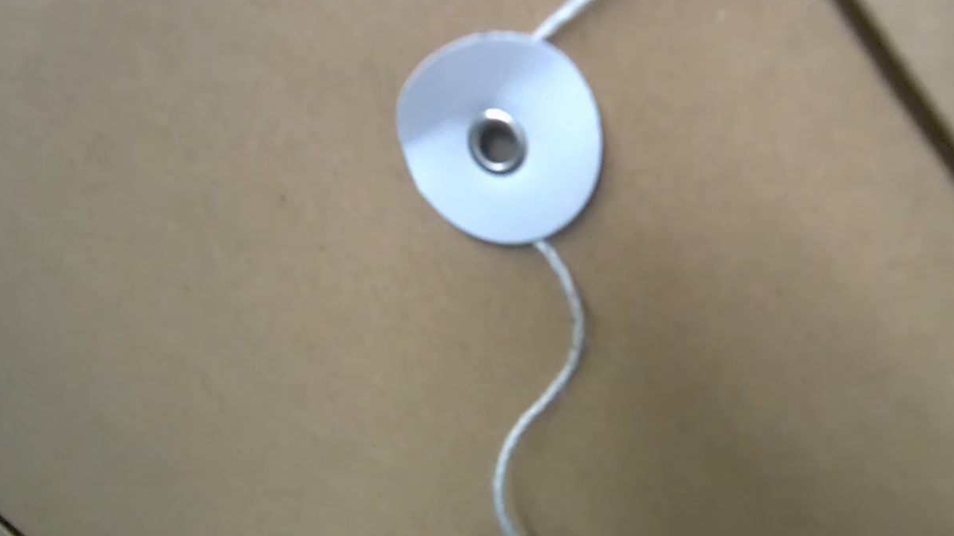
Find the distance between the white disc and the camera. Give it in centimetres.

~6.6 cm

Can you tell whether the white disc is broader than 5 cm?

No

